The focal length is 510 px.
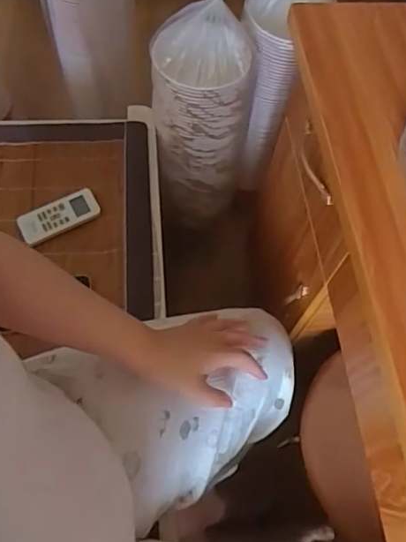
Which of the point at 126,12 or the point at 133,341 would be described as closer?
the point at 133,341

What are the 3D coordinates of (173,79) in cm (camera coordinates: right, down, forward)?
(-4.8, -31.3, 79.0)

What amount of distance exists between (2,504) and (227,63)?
2.222ft

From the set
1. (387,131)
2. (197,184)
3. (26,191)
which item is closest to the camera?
(387,131)

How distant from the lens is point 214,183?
1.027 m

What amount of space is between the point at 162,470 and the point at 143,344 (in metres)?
0.147

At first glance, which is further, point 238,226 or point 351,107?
point 238,226

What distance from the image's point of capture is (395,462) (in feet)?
1.704

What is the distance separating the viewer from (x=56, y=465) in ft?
1.313

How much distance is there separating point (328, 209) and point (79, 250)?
0.415 metres

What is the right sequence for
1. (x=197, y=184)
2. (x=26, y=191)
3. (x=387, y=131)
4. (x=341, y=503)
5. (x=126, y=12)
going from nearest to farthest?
(x=387, y=131)
(x=341, y=503)
(x=26, y=191)
(x=197, y=184)
(x=126, y=12)

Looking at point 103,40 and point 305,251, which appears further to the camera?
point 103,40

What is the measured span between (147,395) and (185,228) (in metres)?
0.660

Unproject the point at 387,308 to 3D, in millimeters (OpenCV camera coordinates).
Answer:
(168, 31, 480)

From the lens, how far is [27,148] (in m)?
0.898

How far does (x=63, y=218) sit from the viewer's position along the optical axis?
0.842m

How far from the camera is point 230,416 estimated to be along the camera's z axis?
0.658m

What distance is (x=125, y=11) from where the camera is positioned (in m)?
1.153

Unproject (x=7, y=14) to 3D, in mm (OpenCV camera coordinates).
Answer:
(-650, -852, 1574)

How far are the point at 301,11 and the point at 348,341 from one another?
433mm

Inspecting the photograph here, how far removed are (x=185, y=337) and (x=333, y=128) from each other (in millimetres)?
300

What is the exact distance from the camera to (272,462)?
42.18 inches

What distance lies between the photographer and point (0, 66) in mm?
1603
